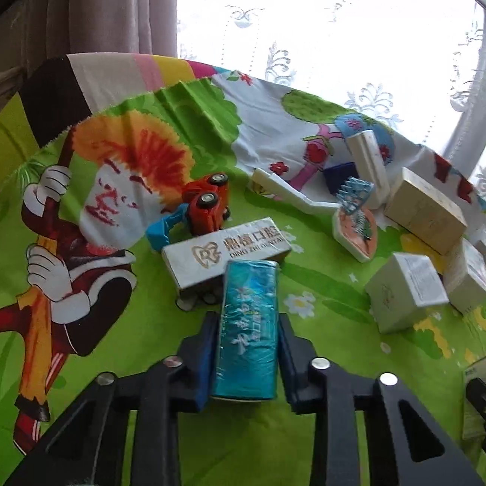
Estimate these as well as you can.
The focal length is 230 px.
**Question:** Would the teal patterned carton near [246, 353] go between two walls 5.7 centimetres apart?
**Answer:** Yes

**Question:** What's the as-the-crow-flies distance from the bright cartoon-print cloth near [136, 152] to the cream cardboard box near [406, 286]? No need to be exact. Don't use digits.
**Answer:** Twenty centimetres

